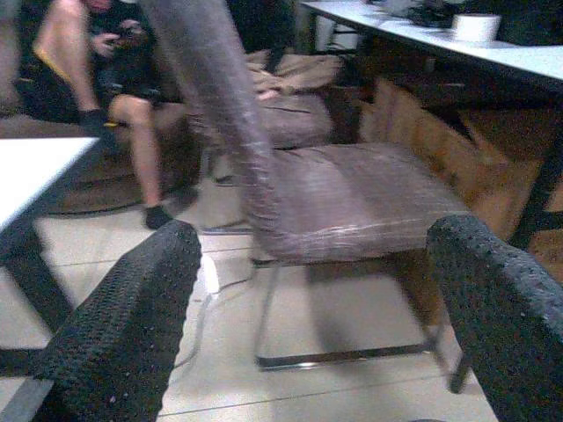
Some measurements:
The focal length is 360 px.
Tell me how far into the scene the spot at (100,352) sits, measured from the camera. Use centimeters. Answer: 5.6 centimeters
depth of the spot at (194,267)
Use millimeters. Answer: 98 millimeters
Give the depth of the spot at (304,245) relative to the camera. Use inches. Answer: 26.3 inches
